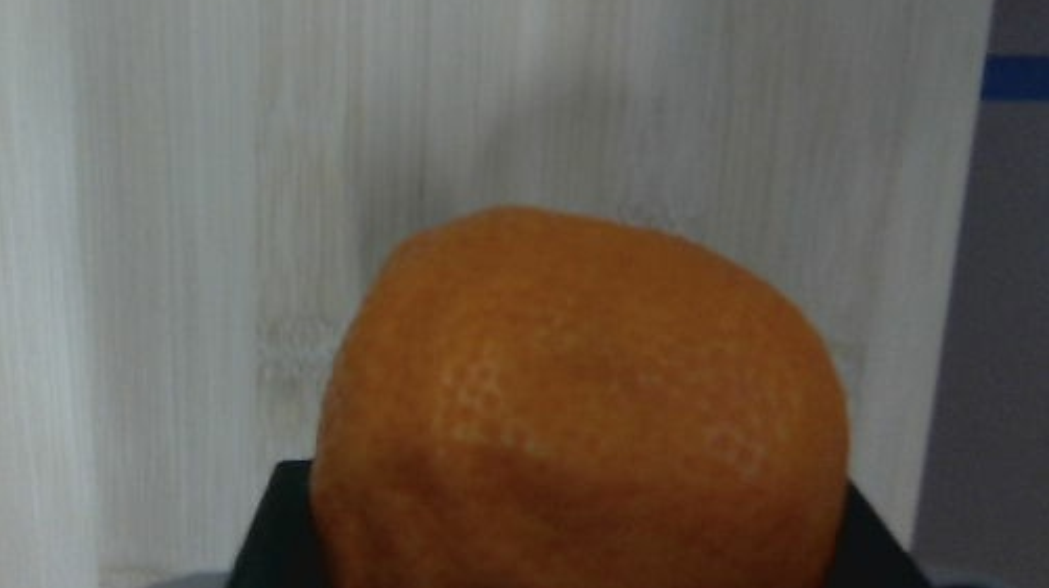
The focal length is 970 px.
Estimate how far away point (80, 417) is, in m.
0.214
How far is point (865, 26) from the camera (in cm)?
19.5
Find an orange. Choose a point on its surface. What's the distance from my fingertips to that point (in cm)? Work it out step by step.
Where the fingertips would meet: pixel (547, 502), depth ≈ 16.0 cm
Orange: pixel (581, 453), depth ≈ 11.8 cm
Ahead = object depth - fingertip depth = 11.8 - 16.0 = -4.2 cm
Right of the fingertips ≈ 0.1 cm
Down from the fingertips ≈ -2.1 cm
Total distance = sqrt(ahead^2 + right^2 + down^2) = sqrt((-4.2)^2 + 0.1^2 + (-2.1)^2) = 4.7 cm
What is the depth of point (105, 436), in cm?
21.5
